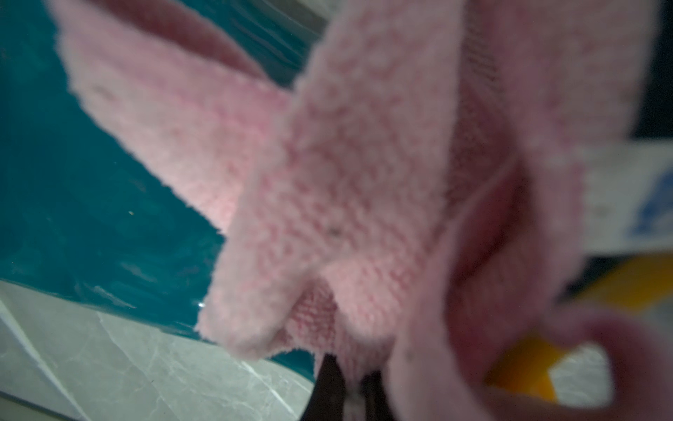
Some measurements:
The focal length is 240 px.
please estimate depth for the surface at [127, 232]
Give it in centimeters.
Approximately 11.0 centimeters
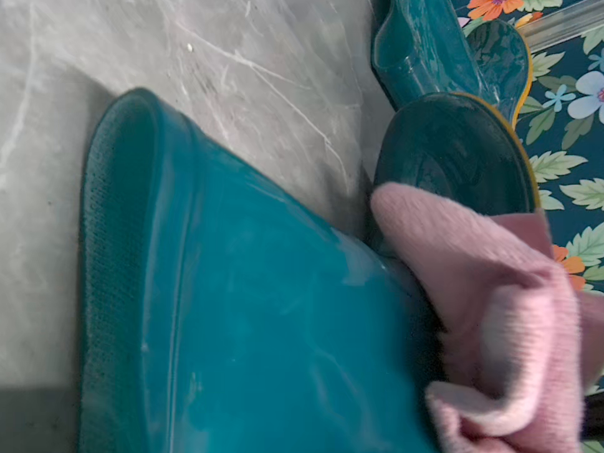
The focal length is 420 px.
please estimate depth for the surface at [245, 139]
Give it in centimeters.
Approximately 18.8 centimeters
